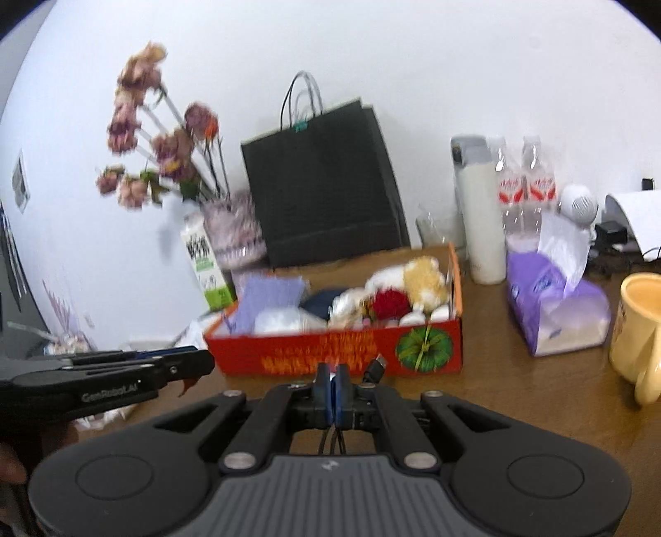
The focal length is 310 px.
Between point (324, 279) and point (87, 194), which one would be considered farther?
point (87, 194)

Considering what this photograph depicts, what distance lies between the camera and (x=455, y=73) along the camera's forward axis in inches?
16.10

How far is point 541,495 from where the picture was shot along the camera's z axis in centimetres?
3.8

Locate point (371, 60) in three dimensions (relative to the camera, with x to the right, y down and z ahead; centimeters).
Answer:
(7.3, -43.9, 44.3)

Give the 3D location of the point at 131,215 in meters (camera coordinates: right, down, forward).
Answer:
(-0.645, -0.263, 0.814)

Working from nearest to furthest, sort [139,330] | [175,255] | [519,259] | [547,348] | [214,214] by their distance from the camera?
[547,348] < [519,259] < [214,214] < [175,255] < [139,330]

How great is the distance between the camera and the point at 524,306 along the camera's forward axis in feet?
0.920

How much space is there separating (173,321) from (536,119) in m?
1.160

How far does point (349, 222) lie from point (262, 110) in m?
0.323

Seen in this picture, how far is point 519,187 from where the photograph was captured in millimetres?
432

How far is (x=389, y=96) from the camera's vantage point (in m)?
0.470

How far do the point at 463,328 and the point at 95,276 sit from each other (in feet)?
4.567

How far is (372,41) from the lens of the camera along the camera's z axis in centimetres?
42.0

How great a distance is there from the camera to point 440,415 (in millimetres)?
75

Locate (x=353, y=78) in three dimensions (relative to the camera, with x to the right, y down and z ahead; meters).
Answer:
(0.039, -0.411, 0.471)

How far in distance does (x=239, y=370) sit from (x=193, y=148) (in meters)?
0.399

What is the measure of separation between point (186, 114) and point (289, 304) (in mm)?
382

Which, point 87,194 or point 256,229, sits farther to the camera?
point 87,194

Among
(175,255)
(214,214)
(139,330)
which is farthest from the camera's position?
(139,330)

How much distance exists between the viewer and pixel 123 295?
3.340 ft

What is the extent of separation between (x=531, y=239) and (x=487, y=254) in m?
0.078

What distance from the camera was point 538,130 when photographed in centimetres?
40.4

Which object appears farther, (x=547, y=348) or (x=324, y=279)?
(x=324, y=279)
